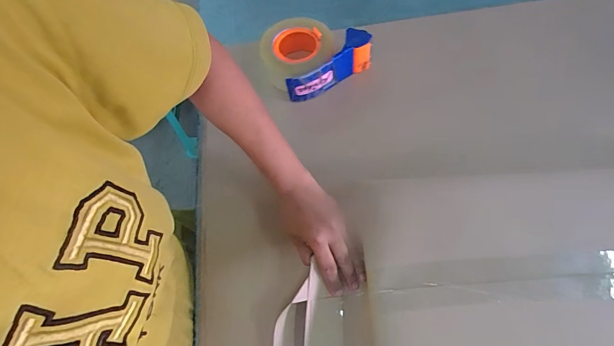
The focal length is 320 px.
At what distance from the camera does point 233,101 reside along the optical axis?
366 mm

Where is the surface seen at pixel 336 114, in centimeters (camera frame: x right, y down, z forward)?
(5.0, -9.5, 51.0)

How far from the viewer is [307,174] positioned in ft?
1.338

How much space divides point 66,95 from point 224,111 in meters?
0.179

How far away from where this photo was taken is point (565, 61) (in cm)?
41.6

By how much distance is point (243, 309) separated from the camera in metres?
0.400

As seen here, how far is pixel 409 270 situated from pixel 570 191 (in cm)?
23.2

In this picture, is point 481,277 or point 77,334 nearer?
point 77,334

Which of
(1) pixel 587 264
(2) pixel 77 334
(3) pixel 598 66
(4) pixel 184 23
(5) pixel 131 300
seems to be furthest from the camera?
(3) pixel 598 66

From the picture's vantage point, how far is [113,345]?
21.8 cm

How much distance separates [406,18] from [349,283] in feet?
1.595

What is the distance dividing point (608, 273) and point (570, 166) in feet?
0.429

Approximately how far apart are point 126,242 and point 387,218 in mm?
273

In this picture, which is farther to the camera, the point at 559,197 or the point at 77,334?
the point at 559,197

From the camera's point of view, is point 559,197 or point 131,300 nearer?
point 131,300

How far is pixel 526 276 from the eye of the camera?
1.121 feet

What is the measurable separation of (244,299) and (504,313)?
0.296m

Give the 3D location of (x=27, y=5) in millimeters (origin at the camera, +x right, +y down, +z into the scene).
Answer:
(-149, -90, 176)

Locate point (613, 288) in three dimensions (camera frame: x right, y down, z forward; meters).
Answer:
(0.333, 0.125, 0.331)

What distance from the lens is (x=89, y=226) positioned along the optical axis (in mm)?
203

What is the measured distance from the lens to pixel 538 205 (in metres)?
0.374

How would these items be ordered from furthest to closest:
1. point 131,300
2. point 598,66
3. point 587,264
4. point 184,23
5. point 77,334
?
1. point 598,66
2. point 587,264
3. point 184,23
4. point 131,300
5. point 77,334

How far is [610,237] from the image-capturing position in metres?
0.358
